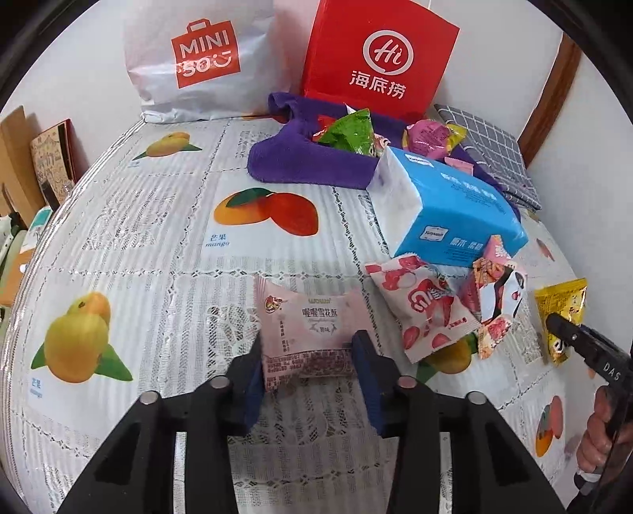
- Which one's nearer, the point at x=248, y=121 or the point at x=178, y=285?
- the point at x=178, y=285
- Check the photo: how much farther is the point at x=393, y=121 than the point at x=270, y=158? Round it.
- 15 centimeters
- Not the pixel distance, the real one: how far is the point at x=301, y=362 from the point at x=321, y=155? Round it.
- 18 centimeters
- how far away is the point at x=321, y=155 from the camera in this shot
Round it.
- 20 centimeters
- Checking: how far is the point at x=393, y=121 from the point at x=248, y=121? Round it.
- 24 centimeters
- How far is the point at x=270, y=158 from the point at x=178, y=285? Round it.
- 13 centimeters
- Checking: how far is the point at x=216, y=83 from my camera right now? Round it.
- 24 centimeters
